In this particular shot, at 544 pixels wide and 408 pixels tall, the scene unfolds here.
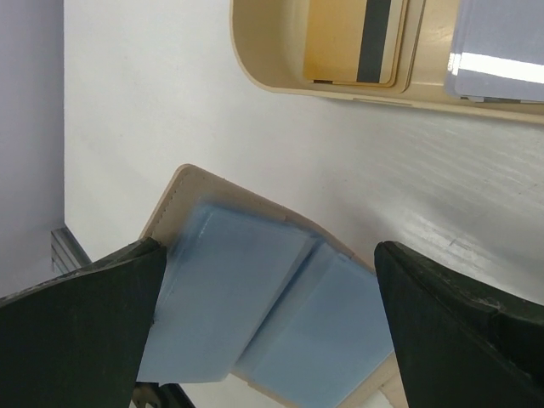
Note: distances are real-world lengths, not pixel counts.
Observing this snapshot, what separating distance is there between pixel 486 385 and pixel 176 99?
0.978 ft

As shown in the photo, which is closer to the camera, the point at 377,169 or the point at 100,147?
the point at 377,169

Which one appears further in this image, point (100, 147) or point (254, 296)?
point (100, 147)

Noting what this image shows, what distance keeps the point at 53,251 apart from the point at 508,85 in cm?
72.8

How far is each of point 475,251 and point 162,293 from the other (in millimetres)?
140

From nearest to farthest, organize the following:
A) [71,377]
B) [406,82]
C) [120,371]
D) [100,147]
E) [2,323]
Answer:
[2,323] → [71,377] → [120,371] → [406,82] → [100,147]

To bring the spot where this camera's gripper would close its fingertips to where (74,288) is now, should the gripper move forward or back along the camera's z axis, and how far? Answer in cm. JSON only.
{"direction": "back", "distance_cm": 6.0}

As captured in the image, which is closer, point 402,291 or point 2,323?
point 2,323

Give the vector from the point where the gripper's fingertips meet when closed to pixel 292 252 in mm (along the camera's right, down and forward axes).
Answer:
(11, 5, 19)

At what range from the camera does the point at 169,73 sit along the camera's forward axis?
0.313 m

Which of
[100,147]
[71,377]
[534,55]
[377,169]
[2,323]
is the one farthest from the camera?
[100,147]

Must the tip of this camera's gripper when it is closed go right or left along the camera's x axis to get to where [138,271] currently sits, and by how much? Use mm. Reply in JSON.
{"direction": "left", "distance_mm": 43}

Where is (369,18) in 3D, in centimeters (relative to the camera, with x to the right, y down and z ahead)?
(4.6, -8.8, 17.2)

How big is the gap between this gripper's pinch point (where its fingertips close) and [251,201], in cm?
2.1

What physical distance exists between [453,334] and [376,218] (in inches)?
4.55

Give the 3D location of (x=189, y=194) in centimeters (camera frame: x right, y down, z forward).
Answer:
(-3.3, -0.4, 14.7)

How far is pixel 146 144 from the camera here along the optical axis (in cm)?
36.1

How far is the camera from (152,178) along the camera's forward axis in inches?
14.29

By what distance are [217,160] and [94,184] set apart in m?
0.264

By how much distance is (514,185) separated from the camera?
0.493ft

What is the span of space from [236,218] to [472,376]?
0.099 meters

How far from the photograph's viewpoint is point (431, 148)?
172mm

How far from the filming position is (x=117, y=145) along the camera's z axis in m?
0.407

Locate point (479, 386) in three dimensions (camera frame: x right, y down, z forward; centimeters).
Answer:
(4.3, 3.8, 7.5)

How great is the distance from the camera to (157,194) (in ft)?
1.183

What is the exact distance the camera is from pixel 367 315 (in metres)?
0.183

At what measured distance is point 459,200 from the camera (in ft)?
0.547
